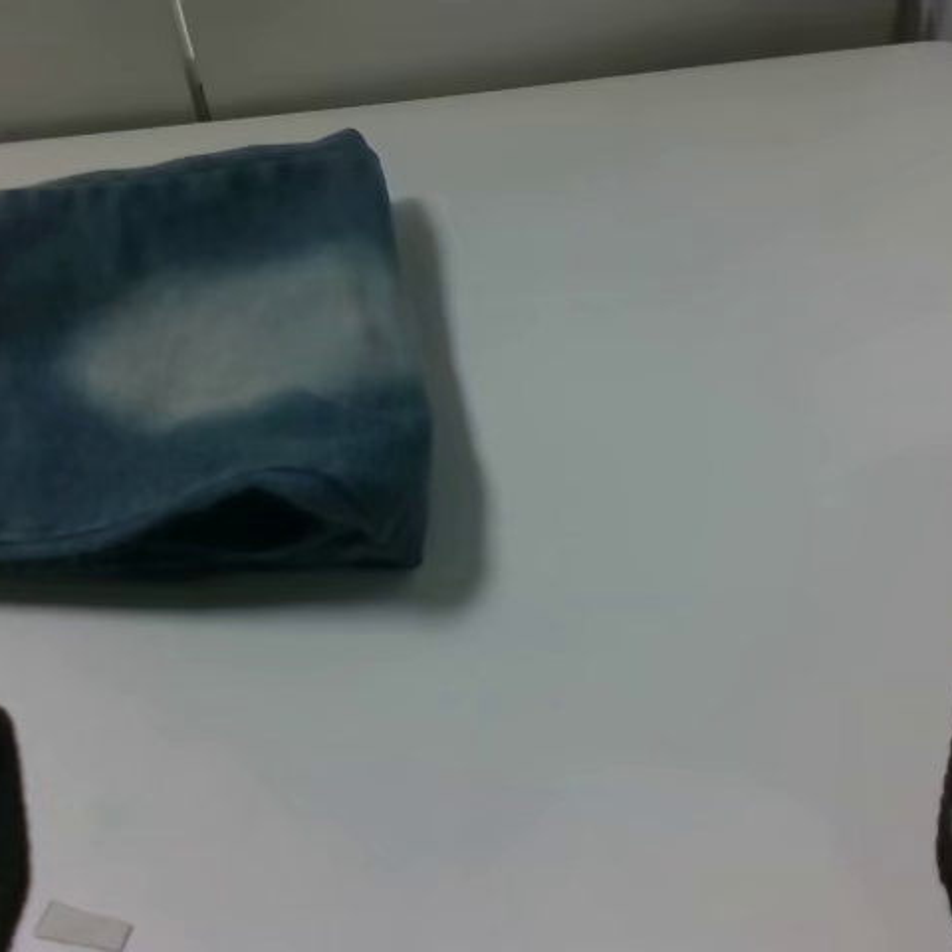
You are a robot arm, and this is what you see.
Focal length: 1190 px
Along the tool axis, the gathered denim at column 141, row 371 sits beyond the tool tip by 38.1 centimetres.
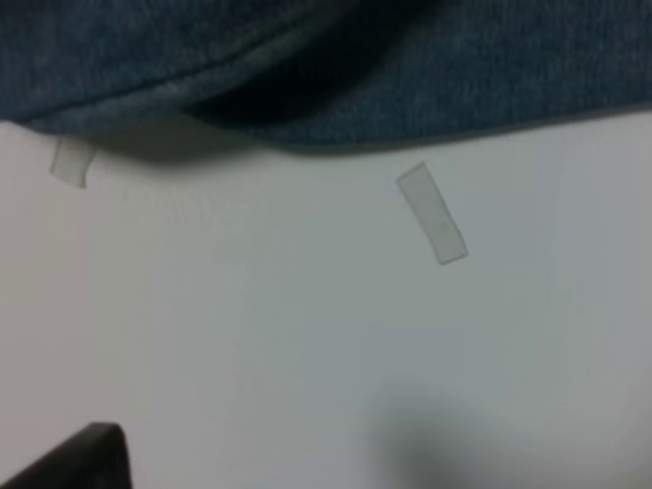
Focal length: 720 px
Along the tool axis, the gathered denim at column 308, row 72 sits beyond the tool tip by 9.8 centimetres.
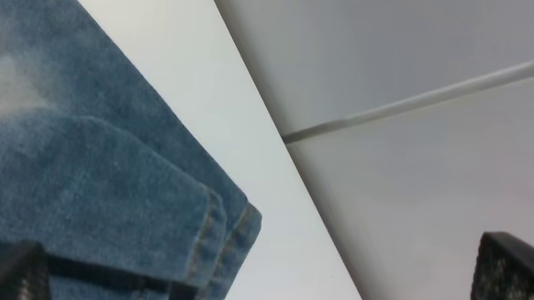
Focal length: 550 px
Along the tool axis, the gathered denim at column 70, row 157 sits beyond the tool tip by 12.3 centimetres.
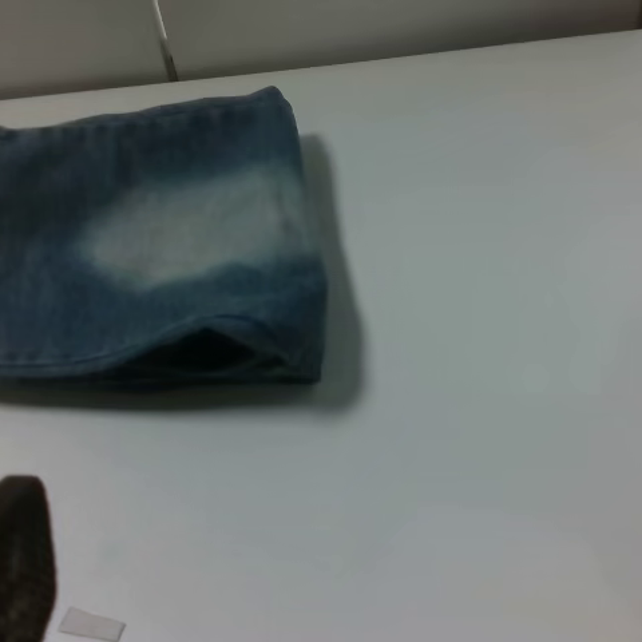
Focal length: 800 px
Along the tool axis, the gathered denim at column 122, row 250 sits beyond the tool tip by 38.2 centimetres.
